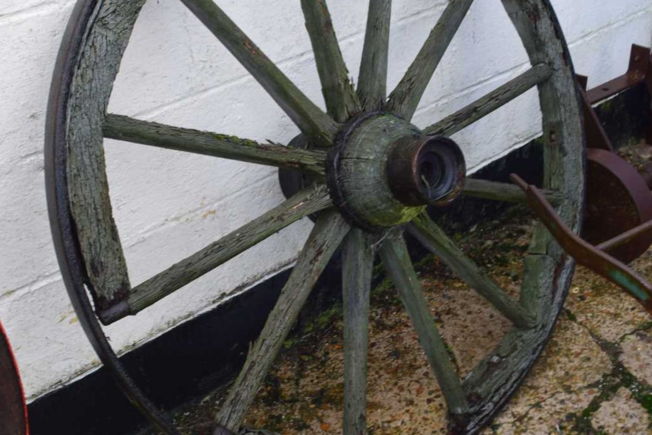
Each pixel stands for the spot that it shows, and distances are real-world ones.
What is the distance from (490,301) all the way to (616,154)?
0.68 meters

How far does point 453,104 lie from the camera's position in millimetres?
2652

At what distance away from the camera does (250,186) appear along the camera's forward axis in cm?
226

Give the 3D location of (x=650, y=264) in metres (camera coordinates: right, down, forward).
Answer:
(1.04, 0.15, 2.76)

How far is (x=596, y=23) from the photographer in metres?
3.02

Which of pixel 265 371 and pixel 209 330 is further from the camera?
pixel 209 330

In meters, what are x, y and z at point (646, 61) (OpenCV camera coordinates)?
(1.07, -0.52, 2.82)

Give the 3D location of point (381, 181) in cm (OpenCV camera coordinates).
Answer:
(12, -8, 191)

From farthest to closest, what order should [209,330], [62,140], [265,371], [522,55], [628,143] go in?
[628,143], [522,55], [209,330], [265,371], [62,140]

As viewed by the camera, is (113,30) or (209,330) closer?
(113,30)

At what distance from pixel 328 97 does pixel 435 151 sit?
1.00 feet

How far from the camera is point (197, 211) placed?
2.18 m

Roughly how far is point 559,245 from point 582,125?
420mm

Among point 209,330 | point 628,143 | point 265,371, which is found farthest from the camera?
point 628,143

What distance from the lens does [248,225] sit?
1867mm

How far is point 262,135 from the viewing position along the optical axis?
223cm

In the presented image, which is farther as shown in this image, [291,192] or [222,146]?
[291,192]

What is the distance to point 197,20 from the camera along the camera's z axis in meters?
1.95

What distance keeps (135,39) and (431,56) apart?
0.74 metres

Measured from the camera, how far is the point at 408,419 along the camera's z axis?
2.26m

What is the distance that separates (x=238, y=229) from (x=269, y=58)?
1.70 feet

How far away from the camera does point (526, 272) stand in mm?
2386

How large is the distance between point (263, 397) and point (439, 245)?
26.2 inches
